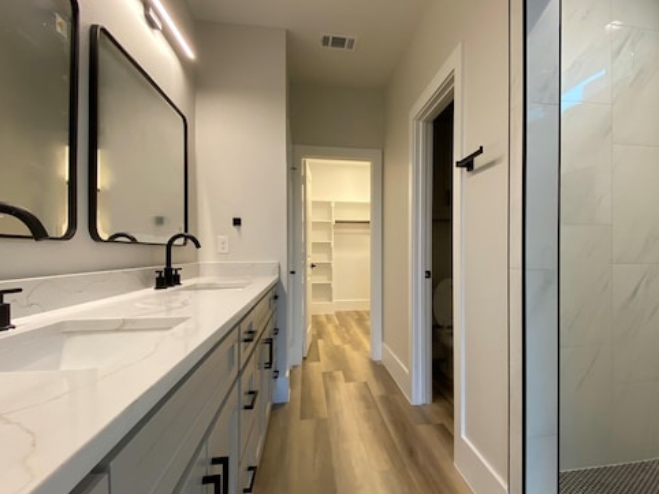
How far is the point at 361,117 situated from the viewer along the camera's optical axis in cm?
327

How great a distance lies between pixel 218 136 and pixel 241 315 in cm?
180

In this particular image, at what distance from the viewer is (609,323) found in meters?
1.49

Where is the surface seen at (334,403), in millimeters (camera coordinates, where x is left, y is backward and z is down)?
(-54, -2379, 1102)

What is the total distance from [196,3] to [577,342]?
2.98 meters

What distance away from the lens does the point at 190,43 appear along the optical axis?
230cm

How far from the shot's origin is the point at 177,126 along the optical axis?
7.08 ft

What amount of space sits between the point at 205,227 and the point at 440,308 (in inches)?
80.6

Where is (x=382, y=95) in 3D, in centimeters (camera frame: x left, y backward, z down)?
(-54, -328, -148)

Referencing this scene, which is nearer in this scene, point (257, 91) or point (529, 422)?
point (529, 422)

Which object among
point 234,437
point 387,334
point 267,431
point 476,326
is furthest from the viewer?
point 387,334

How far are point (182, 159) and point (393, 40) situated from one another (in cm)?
174

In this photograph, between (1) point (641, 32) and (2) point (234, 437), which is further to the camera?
(1) point (641, 32)

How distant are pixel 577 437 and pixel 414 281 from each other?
1.21 m

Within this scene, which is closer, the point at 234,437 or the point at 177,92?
the point at 234,437

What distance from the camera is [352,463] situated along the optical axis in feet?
5.60

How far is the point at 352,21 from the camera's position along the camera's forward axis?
2.35 meters

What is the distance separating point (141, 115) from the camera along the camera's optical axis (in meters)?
1.73

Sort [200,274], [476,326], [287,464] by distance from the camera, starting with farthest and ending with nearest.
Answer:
[200,274] → [287,464] → [476,326]

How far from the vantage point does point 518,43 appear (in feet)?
3.73

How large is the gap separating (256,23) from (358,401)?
2.76 m

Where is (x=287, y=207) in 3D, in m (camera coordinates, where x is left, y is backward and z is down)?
(0.30, -2.65, -0.30)

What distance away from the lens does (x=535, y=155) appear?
1.12 m
